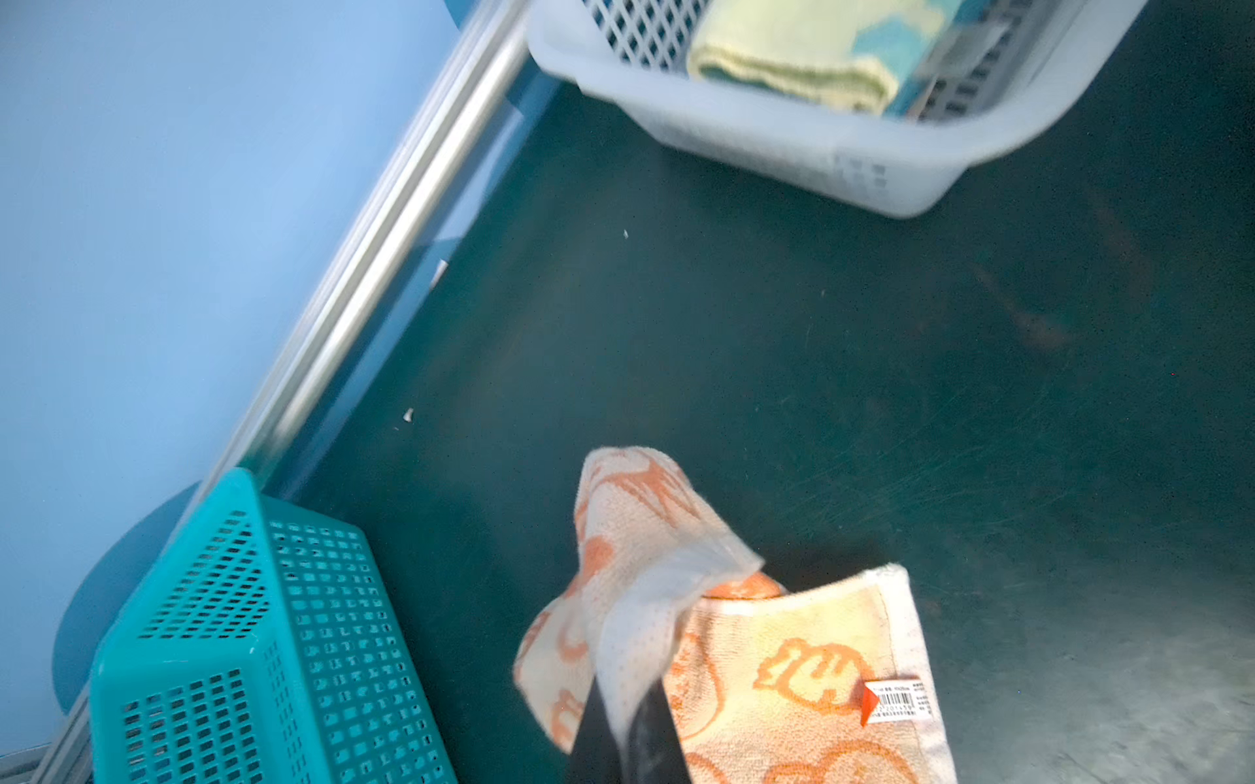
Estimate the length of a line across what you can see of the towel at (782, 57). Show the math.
True span ≈ 12.0 cm
Opposite edges: (687, 57), (924, 57)
Span in the image = 924 − 687 = 237 px
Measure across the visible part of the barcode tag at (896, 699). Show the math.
True span ≈ 2.9 cm
Opposite edges: (862, 704), (927, 696)
Span in the image = √((927 − 862)² + (704 − 696)²) = 65 px
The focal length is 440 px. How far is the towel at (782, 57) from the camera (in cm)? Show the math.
Depth = focal length × true span ÷ span in the image = 440 × 12.0 ÷ 237 = 22.3 cm
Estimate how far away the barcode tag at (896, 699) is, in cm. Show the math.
Depth = focal length × true span ÷ span in the image = 440 × 2.9 ÷ 65 = 19.6 cm
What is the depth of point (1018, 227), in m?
0.225
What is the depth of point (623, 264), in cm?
32.3
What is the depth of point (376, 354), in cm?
40.8
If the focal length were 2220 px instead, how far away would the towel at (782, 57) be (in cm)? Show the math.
Depth = focal length × true span ÷ span in the image = 2220 × 12.0 ÷ 237 = 112.4 cm
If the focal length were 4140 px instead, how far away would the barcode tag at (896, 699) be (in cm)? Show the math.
Depth = focal length × true span ÷ span in the image = 4140 × 2.9 ÷ 65 = 184.7 cm
